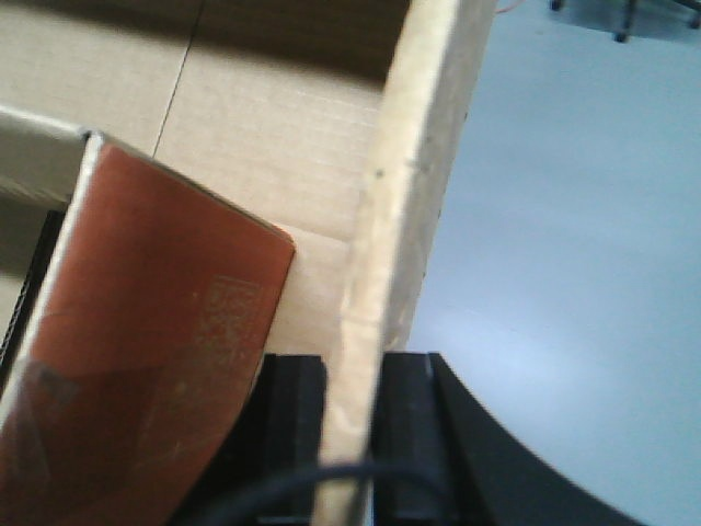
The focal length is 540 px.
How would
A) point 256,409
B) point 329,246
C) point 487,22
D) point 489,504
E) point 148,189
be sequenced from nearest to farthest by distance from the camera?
point 489,504, point 256,409, point 148,189, point 487,22, point 329,246

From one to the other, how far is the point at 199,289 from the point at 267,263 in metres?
0.050

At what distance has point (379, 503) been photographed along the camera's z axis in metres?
0.081

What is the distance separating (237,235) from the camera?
218 millimetres

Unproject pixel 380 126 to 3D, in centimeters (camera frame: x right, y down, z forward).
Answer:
(0.7, -2.6, 11.7)

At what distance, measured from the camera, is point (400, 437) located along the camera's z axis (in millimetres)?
89

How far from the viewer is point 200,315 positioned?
20.9cm

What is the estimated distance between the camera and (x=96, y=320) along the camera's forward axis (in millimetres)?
153

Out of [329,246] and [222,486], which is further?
[329,246]

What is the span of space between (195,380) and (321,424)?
142mm

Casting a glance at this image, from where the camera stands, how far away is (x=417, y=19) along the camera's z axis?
121 millimetres

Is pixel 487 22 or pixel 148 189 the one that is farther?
pixel 487 22

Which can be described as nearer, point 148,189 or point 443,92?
point 443,92

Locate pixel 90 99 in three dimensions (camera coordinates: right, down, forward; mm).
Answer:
(-141, -80, 296)

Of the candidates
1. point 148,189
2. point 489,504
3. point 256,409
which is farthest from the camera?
point 148,189

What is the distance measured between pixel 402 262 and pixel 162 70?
22.7 centimetres

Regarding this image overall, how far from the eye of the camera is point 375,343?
10.3 centimetres

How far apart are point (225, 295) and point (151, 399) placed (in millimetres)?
49

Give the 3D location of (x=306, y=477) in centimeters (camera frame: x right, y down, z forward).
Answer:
(-0.6, 3.4, 7.9)

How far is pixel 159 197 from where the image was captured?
0.540 ft

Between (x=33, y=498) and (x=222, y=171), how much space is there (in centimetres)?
17.0

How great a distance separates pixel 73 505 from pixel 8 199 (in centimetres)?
16.9

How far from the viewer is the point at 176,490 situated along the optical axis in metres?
0.233
